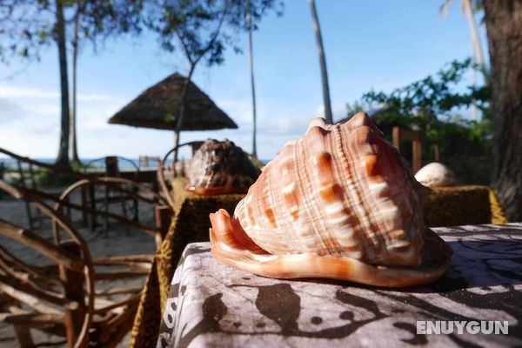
Let's figure out how wide the smaller shell in background @ (x=220, y=169) is. Answer in a sentence.

Edge to edge, the smaller shell in background @ (x=220, y=169) spans 0.163 m.

How far does the white round object @ (x=435, y=175) sit from the smaller shell in background @ (x=220, y=169)? Answer in a sentence.

The straight-line distance between the smaller shell in background @ (x=220, y=169) and the white round object @ (x=435, y=175) is 0.560 m.

